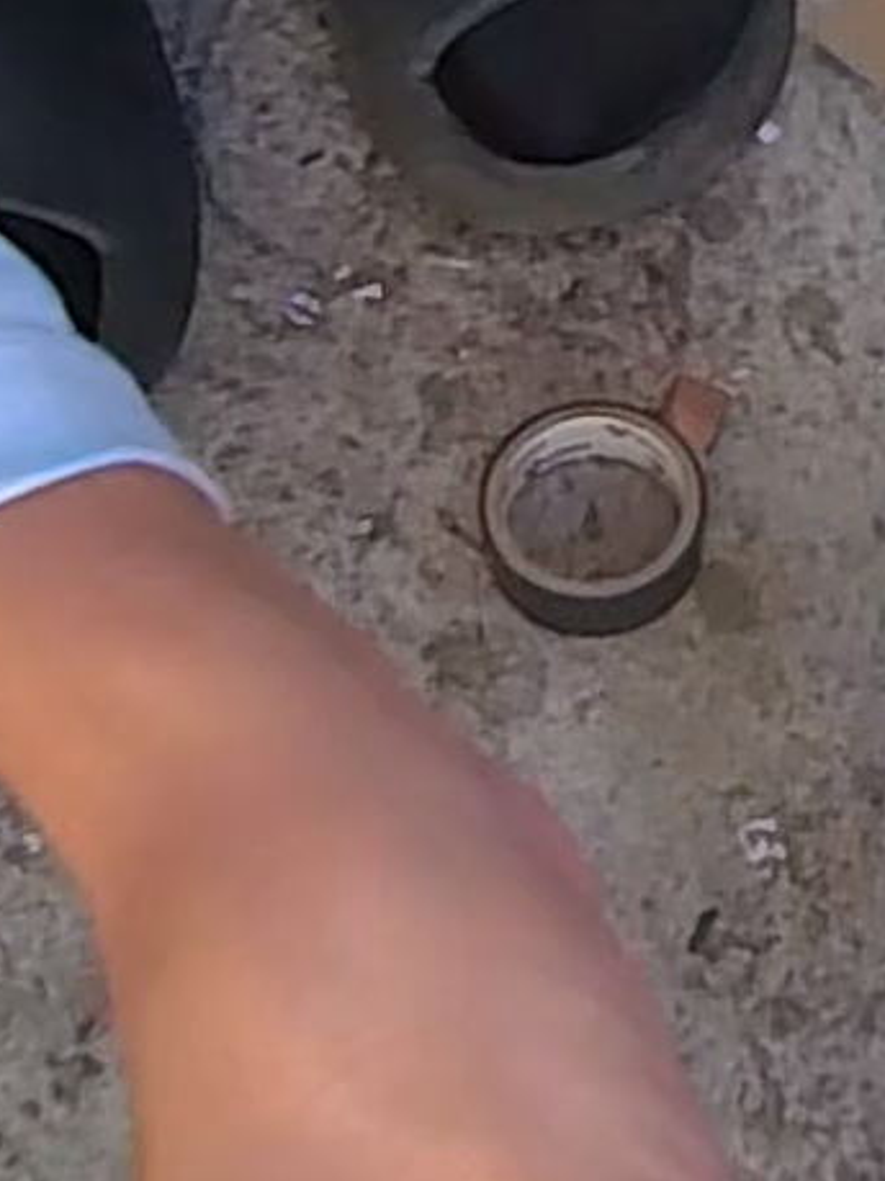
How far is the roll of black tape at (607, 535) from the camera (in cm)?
39.7
